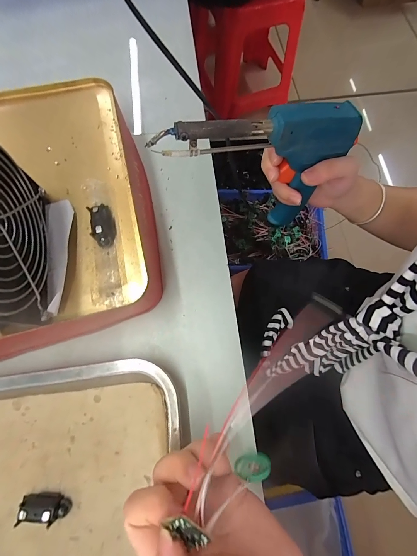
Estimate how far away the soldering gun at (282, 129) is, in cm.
27.6
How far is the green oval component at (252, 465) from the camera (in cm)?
21.4
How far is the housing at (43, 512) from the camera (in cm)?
21.0
